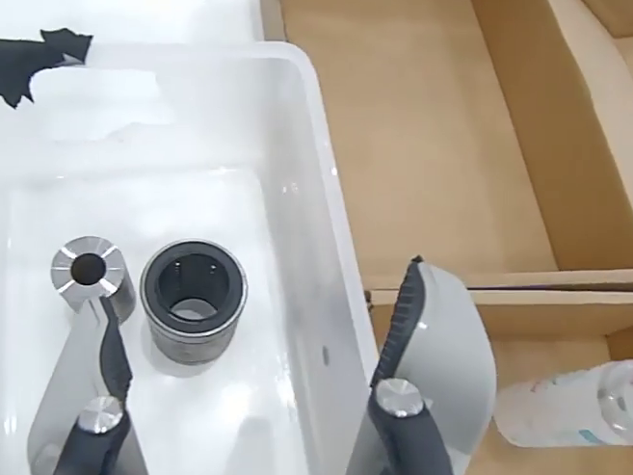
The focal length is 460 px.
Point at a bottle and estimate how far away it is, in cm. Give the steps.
Location: (627, 400)
Edge pixels: (624, 361), (626, 444)
Apparent span = sqrt((626 - 624)^2 + (444 - 361)^2) = 83 px
Real span ≈ 3.8 cm
Depth = focal length * real span / apparent span = 460 * 3.8 / 83 = 21.1 cm
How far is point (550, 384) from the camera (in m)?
0.247
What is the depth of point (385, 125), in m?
0.357
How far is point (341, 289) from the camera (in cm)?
20.8
